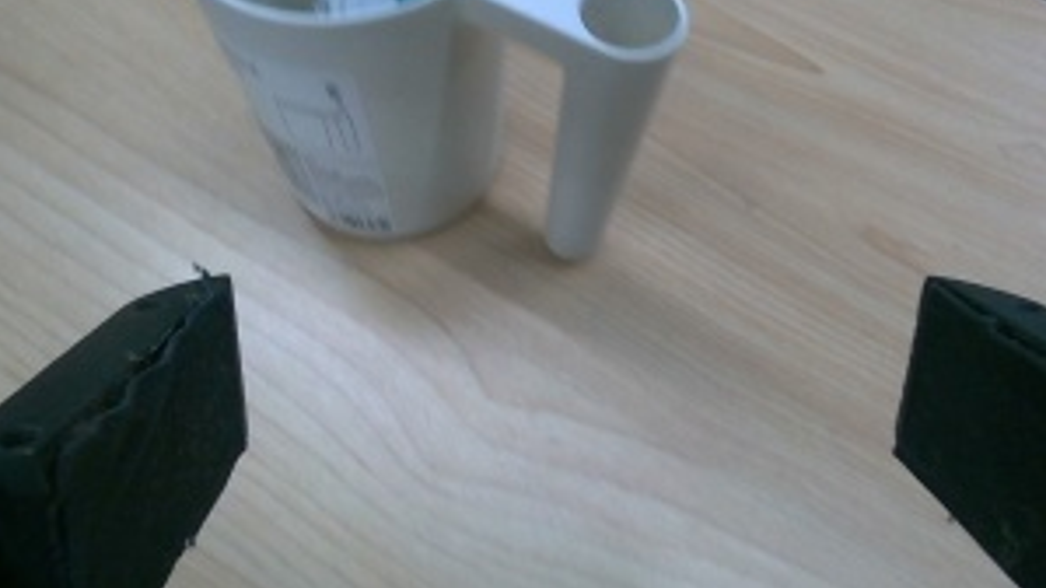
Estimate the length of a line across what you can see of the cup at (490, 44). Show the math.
Actual span ~ 9.0 cm
Opposite edges: (209, 14), (668, 64)
Span in pixels = sqrt((668 - 209)**2 + (64 - 14)**2) = 462 px
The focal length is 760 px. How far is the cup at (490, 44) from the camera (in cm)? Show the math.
Depth = focal length * actual span / span in pixels = 760 * 9.0 / 462 = 14.8 cm
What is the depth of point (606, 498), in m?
0.202
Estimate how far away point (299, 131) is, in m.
0.179
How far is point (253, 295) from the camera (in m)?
0.225
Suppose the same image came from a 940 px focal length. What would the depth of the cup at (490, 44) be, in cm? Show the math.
Depth = focal length * actual span / span in pixels = 940 * 9.0 / 462 = 18.3 cm
